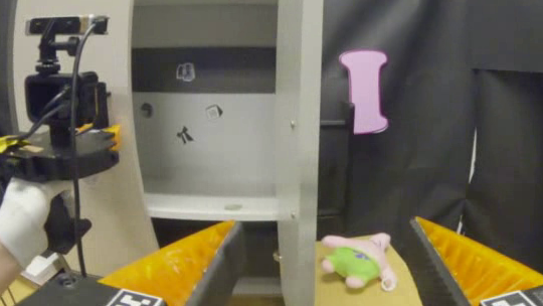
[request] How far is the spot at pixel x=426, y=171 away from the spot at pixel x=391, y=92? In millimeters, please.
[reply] 402 millimetres.
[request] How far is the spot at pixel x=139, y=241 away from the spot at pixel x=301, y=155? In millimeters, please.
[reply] 453 millimetres.
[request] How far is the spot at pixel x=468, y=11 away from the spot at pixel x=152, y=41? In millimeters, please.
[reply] 1144 millimetres.
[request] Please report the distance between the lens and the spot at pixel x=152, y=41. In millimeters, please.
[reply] 725 millimetres.
